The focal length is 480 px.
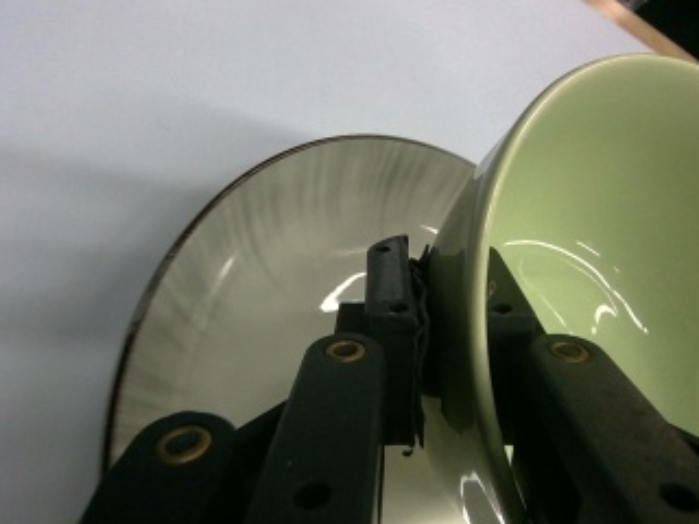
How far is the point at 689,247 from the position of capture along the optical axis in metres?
0.161

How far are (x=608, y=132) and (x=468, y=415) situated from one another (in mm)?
111

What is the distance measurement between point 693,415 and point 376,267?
0.144m

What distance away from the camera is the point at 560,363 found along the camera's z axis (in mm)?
67

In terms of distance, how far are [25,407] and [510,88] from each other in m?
0.266

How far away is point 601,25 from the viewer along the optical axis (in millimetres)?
392

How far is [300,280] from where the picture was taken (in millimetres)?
146

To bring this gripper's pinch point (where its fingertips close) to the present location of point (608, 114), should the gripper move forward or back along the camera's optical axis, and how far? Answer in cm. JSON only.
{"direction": "forward", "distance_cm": 2.1}

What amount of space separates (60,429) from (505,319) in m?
0.103

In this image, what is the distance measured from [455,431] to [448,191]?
108mm

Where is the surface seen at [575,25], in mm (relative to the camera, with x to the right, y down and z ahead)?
(178, -187, 359)

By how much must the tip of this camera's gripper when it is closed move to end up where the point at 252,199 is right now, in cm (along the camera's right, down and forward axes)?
(-4.3, -1.8, 1.6)

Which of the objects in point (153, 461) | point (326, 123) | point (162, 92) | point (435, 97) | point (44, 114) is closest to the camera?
point (153, 461)

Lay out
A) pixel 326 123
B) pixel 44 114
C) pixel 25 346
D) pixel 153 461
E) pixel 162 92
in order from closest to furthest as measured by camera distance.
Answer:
pixel 153 461
pixel 25 346
pixel 44 114
pixel 162 92
pixel 326 123

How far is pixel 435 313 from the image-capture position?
0.293 feet

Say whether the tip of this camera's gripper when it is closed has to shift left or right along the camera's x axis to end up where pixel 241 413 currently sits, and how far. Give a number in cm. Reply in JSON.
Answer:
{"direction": "left", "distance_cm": 4.6}

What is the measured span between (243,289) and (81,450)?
5.2 cm

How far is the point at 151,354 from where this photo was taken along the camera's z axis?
105mm

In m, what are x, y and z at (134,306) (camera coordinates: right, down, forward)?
(-0.057, 0.012, 0.130)

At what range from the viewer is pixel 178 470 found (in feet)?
0.182

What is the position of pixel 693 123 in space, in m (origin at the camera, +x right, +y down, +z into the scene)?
(0.104, -0.042, 0.135)

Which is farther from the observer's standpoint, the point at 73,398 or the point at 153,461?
the point at 73,398

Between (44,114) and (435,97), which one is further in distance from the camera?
(435,97)

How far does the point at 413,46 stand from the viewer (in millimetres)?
235

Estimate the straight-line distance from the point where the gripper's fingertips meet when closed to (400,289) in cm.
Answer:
2.4

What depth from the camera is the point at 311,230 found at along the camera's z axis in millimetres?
150

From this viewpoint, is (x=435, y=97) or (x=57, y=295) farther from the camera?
(x=435, y=97)
